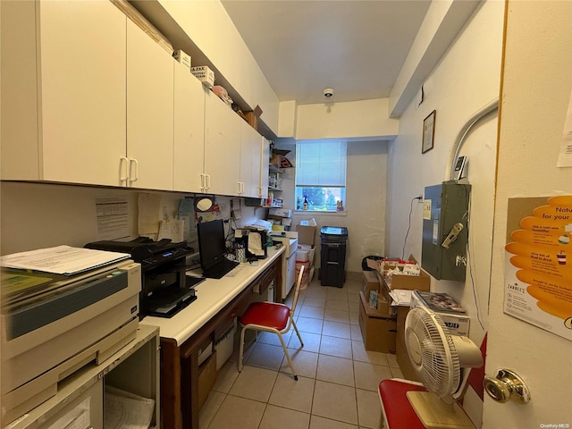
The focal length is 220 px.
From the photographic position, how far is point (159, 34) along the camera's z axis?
4.18 ft

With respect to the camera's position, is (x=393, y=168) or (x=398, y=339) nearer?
(x=398, y=339)

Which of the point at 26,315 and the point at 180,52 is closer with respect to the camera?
the point at 26,315

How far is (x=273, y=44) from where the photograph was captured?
221 centimetres

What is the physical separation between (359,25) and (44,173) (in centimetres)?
242

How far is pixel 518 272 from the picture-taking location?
1.83 ft

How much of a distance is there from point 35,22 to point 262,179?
7.59ft

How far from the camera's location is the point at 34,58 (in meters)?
0.70

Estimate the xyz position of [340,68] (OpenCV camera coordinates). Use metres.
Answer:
(0.62, -1.67, 2.55)

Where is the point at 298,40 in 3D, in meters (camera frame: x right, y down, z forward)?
(0.12, -1.68, 2.15)

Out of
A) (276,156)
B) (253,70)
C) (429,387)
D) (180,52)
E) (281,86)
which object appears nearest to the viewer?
(429,387)

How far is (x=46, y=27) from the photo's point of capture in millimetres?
710

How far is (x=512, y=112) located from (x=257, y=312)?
1.92m

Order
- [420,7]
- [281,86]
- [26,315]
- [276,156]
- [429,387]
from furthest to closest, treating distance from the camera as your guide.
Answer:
1. [276,156]
2. [281,86]
3. [420,7]
4. [429,387]
5. [26,315]

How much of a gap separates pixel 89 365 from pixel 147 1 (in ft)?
5.44

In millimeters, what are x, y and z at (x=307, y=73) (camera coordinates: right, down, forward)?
(252, -1688, 2674)

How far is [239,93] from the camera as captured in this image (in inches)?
84.4

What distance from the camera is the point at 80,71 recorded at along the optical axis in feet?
2.69

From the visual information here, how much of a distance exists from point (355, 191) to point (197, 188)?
123 inches

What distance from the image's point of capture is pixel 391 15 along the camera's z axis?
72.2 inches

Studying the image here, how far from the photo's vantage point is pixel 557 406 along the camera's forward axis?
462 millimetres

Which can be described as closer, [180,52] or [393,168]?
[180,52]

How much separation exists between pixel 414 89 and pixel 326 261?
2597 millimetres
